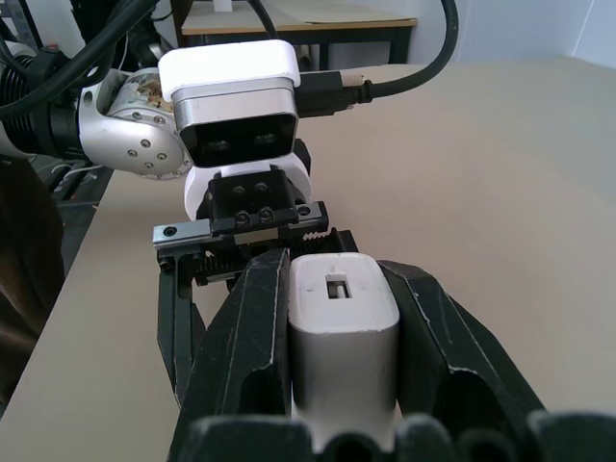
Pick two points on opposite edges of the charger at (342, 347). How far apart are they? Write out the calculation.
Actual size: about 2.0 cm
Endpoints: (292, 347), (397, 347)
Size in the image = 397 - 292 = 105 px
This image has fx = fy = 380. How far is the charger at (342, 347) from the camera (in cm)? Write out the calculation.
Depth = focal length * actual size / size in the image = 380 * 2.0 / 105 = 7.2 cm
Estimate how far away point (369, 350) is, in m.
0.07
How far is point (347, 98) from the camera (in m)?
0.15
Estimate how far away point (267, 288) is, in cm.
7.4
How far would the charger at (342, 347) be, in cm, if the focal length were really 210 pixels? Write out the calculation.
Depth = focal length * actual size / size in the image = 210 * 2.0 / 105 = 4.0 cm
